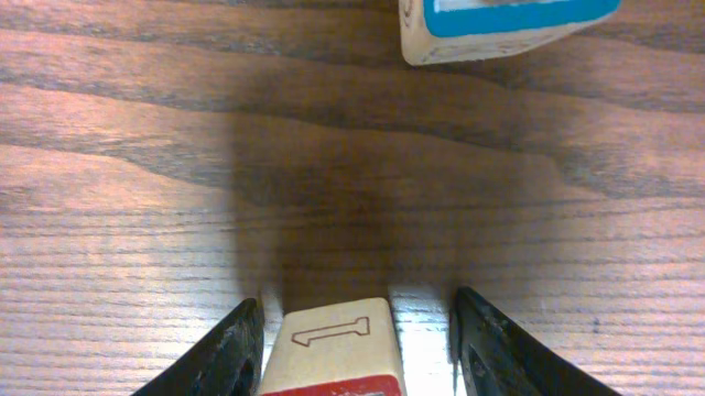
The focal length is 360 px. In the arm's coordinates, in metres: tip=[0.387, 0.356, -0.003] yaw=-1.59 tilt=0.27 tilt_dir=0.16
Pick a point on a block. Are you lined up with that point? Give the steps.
Block: pixel (336, 358)
Going straight down, the gripper lands at: (348, 327)
Error right in the picture: about -0.001 m
Error up in the picture: about 0.002 m
Picture right, in the arm's axes = (cos(yaw), sin(yaw)) = (cos(-1.59), sin(-1.59)) = (-0.019, -1.000)
Picture up, in the arm's axes = (-sin(yaw), cos(yaw)) = (1.000, -0.019)
Move = error right * picture right + error up * picture up = -0.001 * (-0.019, -1.000) + 0.002 * (1.000, -0.019) = (0.002, 0.001) m
Goal = tip + move = (0.387, 0.356) + (0.002, 0.001) = (0.389, 0.357) m
Length of the move = sqrt(0.002^2 + 0.001^2) = 0.002 m
Lined up (within 0.02 m)? 0.002 < 0.02, so yes
